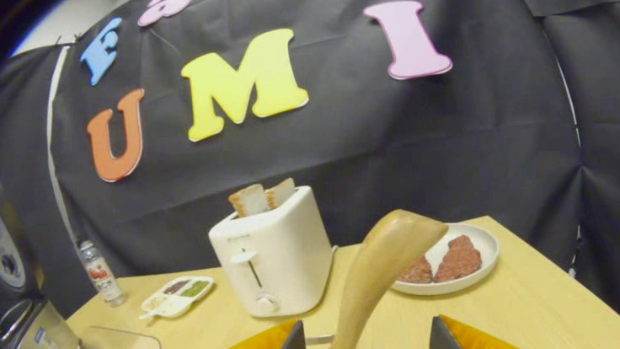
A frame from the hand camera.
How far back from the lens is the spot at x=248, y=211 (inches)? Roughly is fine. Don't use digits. Sixteen inches.
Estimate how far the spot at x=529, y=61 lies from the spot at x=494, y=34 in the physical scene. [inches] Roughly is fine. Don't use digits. Five inches.
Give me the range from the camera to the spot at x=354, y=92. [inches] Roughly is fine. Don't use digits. Twenty-five inches.
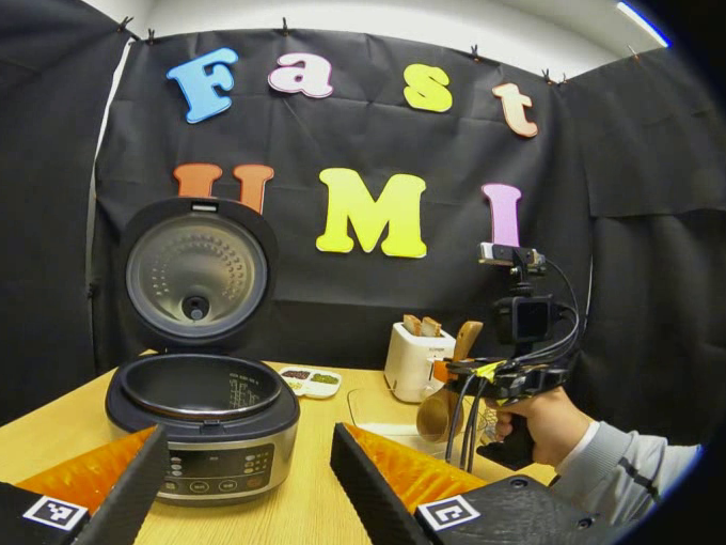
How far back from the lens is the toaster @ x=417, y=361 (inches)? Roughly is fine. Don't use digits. Twenty-six inches.
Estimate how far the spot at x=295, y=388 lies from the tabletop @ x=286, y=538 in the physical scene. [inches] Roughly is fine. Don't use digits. Seventeen inches.
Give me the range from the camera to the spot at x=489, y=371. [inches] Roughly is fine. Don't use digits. Fourteen inches.
